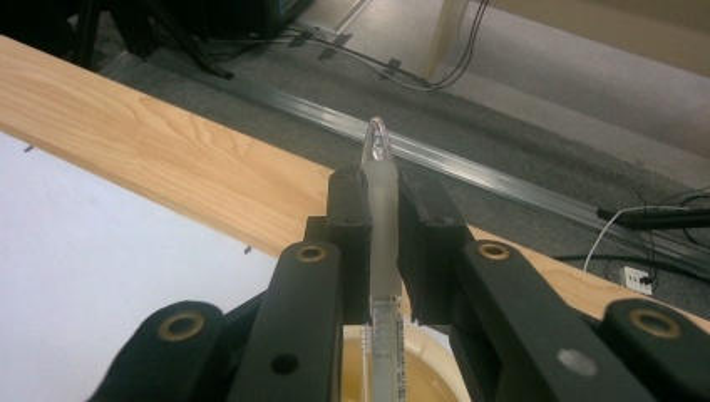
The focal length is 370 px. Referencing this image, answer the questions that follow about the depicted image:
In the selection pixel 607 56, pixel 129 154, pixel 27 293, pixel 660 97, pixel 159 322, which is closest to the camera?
pixel 159 322

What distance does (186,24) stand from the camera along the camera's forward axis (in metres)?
1.288

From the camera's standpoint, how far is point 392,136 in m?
1.226

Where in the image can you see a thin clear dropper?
(380, 220)

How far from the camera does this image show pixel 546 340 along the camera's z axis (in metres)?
0.052

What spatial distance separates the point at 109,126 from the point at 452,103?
1.213m

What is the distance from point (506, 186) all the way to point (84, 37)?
4.731ft

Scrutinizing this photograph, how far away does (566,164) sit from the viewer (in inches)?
48.53

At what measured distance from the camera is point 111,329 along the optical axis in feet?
0.717

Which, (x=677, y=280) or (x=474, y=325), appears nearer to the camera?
(x=474, y=325)

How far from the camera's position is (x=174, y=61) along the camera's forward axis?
1344 millimetres

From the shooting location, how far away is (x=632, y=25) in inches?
40.89

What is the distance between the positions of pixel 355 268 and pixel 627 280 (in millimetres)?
1228

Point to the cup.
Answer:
(419,371)

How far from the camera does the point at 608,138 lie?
4.356ft

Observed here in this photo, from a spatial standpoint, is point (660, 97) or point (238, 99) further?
point (660, 97)

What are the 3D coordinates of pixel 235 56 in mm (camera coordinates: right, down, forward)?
(-451, -548, 1374)

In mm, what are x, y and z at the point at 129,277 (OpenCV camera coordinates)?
(-147, 50, 237)

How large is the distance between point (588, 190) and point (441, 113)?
1.796ft

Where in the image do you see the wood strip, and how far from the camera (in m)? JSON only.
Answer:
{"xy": [169, 141], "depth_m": 0.327}
